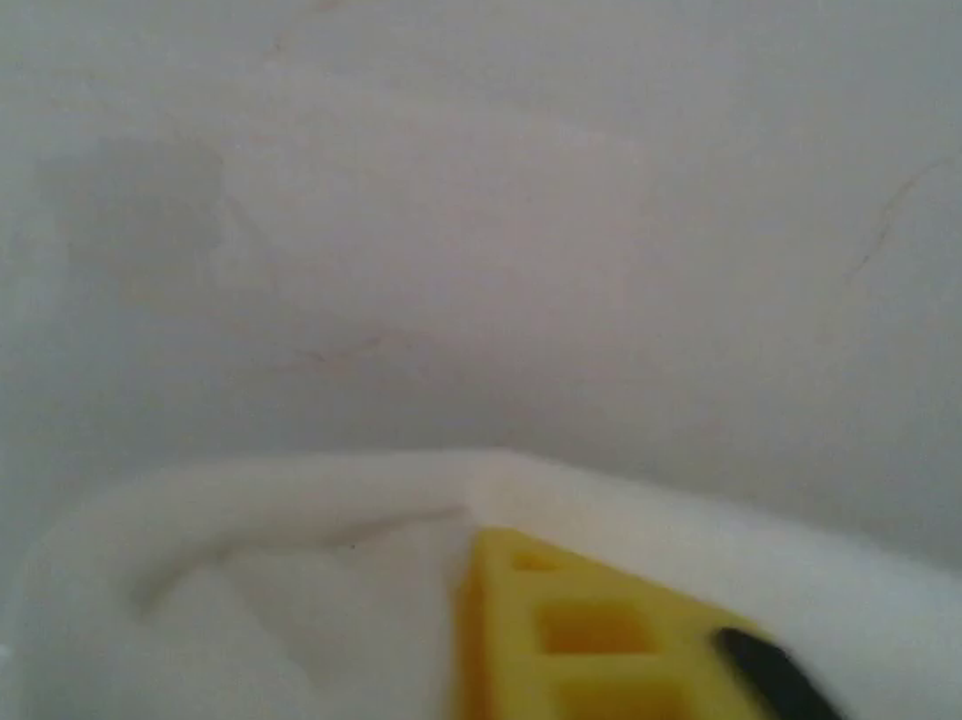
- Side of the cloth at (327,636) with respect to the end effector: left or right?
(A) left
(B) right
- A
